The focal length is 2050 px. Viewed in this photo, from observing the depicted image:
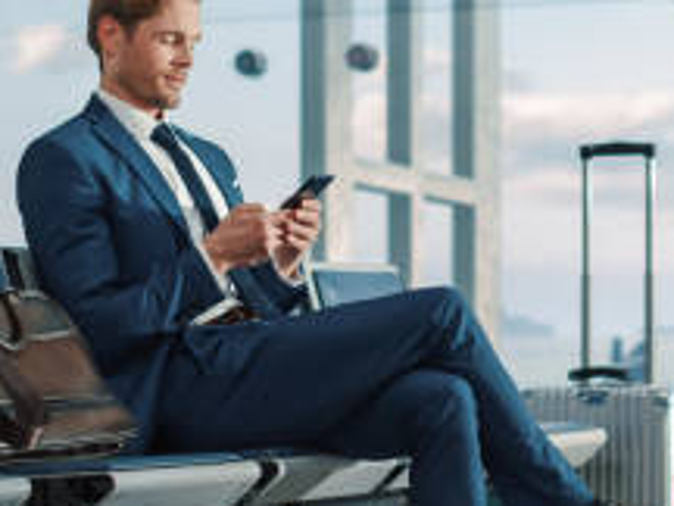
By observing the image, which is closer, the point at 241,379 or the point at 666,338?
the point at 241,379

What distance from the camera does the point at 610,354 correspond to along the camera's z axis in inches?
269

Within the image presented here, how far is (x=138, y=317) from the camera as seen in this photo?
11.0ft

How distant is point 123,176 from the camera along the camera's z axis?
348 centimetres

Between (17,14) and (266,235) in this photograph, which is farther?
(17,14)

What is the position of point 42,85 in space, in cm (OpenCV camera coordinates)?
(-103, -58, 734)

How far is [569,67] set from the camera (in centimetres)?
693

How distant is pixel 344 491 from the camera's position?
3.60 metres

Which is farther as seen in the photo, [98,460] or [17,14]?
[17,14]

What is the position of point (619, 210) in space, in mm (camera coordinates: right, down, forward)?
(936, -140, 6765)

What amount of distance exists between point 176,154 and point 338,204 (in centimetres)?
344

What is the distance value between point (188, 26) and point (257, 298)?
0.49m

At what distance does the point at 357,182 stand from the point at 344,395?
12.2ft

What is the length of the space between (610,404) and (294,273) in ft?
3.82

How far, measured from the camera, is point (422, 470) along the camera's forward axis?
339cm

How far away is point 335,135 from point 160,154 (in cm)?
350

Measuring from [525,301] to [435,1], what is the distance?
1.09m

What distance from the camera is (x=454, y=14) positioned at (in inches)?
278

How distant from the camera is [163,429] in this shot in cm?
344

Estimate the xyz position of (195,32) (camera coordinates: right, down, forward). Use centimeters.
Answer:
(-25, -39, 366)

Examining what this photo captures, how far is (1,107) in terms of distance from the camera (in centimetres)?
734
